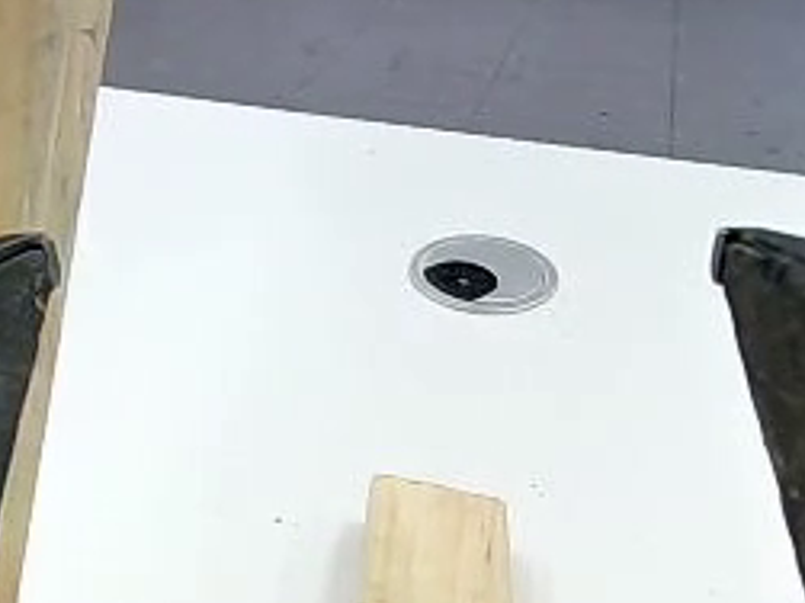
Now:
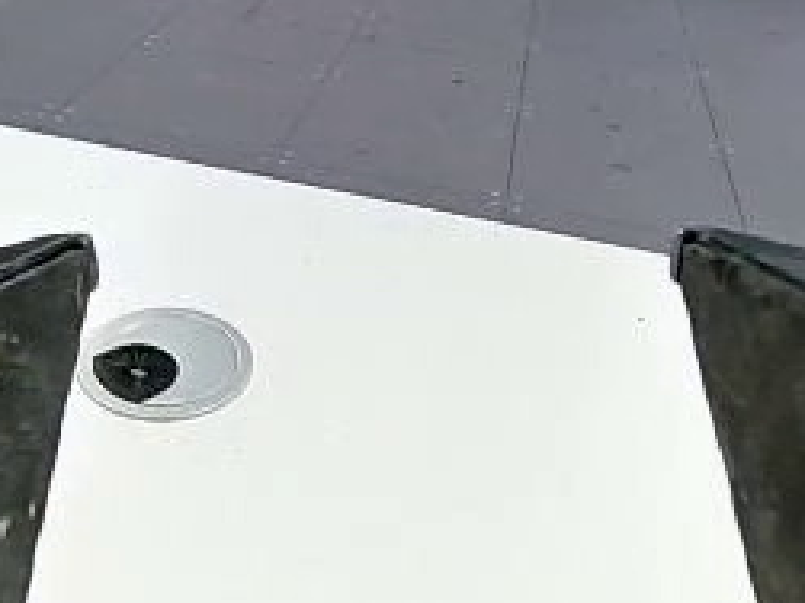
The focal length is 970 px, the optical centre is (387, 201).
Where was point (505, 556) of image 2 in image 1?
out of view
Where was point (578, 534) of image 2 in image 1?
out of view
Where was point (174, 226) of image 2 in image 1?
[456, 177]
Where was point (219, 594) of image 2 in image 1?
[584, 440]
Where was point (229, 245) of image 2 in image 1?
[508, 190]
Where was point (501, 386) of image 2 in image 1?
hidden
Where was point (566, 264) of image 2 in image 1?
out of view
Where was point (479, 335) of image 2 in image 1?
hidden
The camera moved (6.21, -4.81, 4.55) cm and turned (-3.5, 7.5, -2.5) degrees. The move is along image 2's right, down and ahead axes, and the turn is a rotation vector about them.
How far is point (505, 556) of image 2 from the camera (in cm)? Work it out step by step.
Same point in image 1: out of view, so can't triangulate
Depth by eye ≈ 27.7 cm
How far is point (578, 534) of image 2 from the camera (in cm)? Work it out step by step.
Same point in image 1: out of view, so can't triangulate
Depth by eye ≈ 28.6 cm
